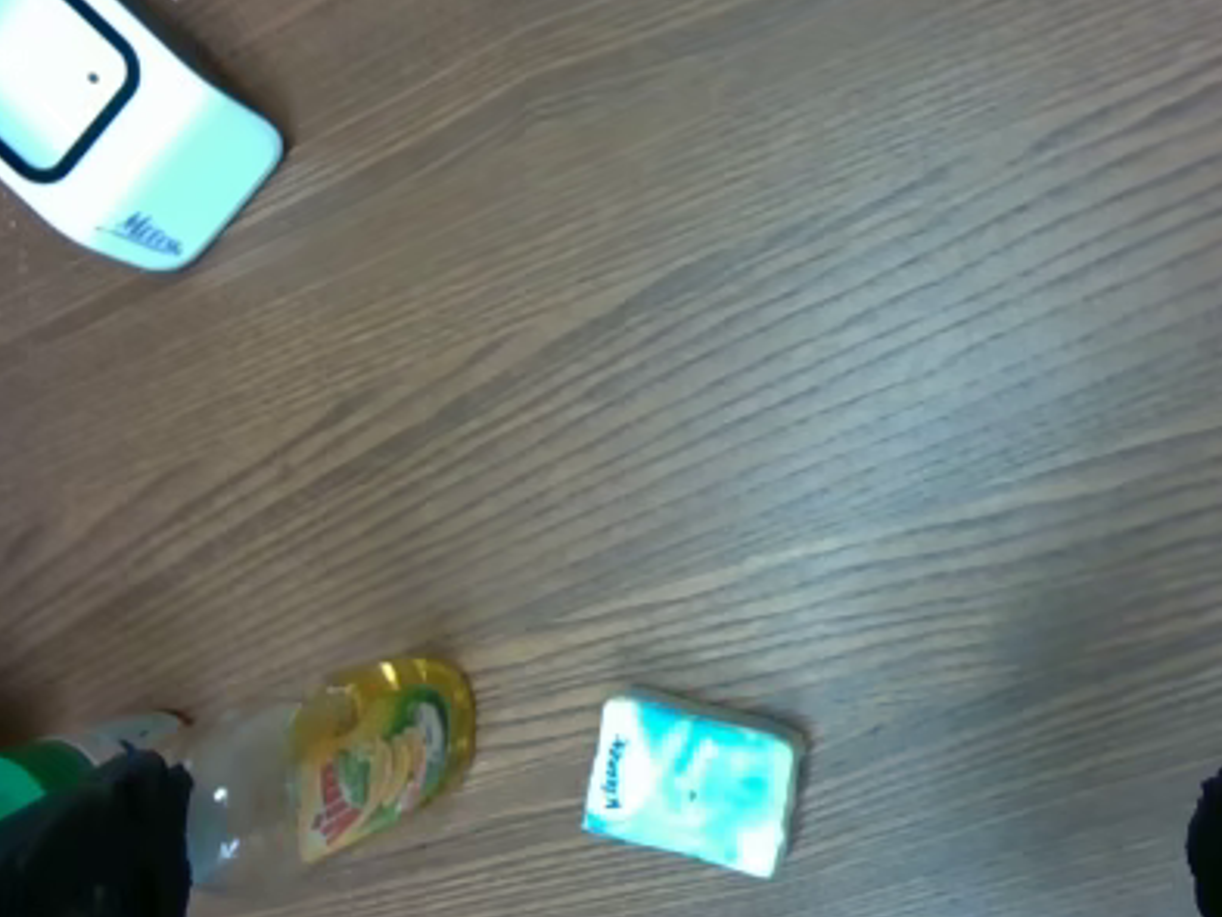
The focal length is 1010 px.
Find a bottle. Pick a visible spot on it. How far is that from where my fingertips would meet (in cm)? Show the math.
Where the fingertips would meet: pixel (713, 813), depth ≈ 9.5 cm
Bottle: pixel (312, 769), depth ≈ 32.0 cm
Forward = object depth − fingertip depth = 32.0 − 9.5 = 22.5 cm
Right of the fingertips ≈ -12.8 cm
Down from the fingertips ≈ 6.9 cm
Distance = √(forward² + right² + down²) = √(22.5² + (-12.8)² + 6.9²) = 26.8 cm
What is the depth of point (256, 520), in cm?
45.1
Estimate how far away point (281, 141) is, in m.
0.457
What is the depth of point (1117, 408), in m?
0.362
